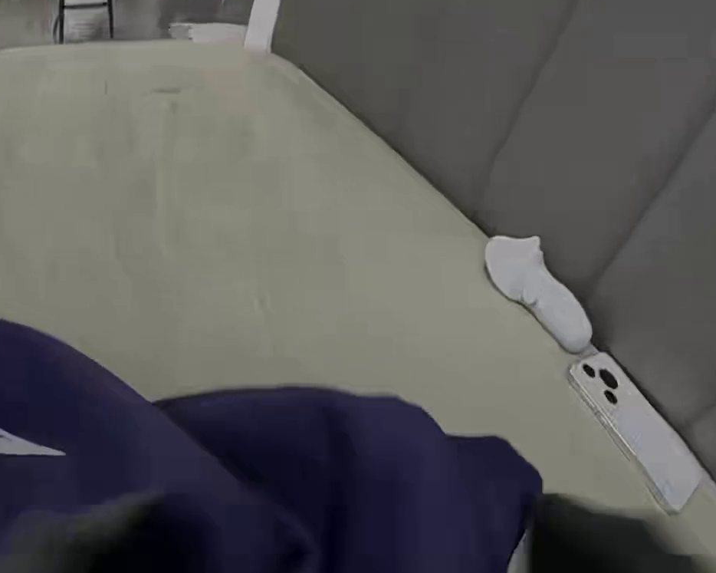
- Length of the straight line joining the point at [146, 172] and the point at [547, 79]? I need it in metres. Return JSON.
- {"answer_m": 0.390}
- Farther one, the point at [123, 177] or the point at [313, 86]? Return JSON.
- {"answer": "point at [313, 86]"}
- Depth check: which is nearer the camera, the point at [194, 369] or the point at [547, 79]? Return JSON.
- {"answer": "point at [194, 369]"}
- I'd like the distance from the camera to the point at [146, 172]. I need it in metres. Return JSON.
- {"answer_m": 0.366}
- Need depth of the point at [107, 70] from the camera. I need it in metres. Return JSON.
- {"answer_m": 0.537}
